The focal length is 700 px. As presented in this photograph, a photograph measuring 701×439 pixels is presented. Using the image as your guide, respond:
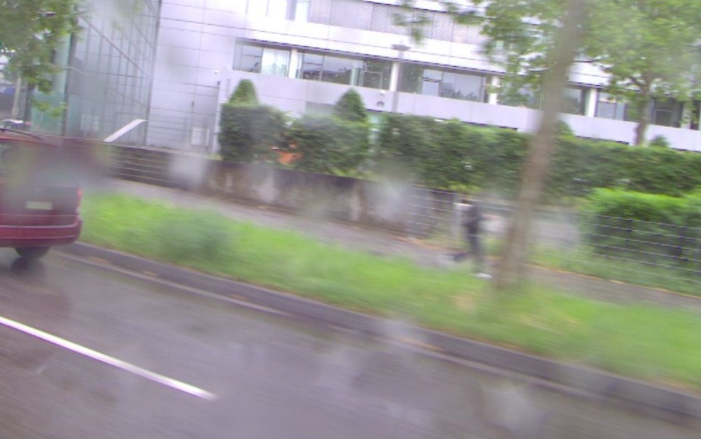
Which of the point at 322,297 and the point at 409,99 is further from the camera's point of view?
the point at 409,99

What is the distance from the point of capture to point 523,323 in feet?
26.4

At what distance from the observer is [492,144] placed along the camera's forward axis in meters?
19.8

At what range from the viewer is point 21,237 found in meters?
6.86

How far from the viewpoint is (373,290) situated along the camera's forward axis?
877cm

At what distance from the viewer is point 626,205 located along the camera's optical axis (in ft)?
54.2

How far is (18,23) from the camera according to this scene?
46.1ft

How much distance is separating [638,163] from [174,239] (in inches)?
613

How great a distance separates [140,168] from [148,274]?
15.8 metres

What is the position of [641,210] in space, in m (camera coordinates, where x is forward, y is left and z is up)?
(16.44, -6.39, 0.23)

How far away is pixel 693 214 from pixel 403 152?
697 cm

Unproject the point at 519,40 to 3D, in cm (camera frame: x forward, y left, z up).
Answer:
(1125, -263, 272)

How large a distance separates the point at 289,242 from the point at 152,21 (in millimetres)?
41200

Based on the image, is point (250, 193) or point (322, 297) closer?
point (322, 297)

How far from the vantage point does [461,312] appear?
27.4 feet

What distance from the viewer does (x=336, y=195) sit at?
1978cm

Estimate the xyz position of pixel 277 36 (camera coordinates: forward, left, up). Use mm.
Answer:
(48948, 5235, 12546)

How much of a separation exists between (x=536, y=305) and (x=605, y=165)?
42.3 ft

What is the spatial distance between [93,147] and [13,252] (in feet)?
66.8

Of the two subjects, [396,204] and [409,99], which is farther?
[409,99]

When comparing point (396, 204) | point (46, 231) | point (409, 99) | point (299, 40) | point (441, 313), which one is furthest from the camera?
point (299, 40)

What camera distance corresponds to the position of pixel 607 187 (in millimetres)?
20601

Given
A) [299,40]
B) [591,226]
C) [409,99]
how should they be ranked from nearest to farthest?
[591,226], [409,99], [299,40]
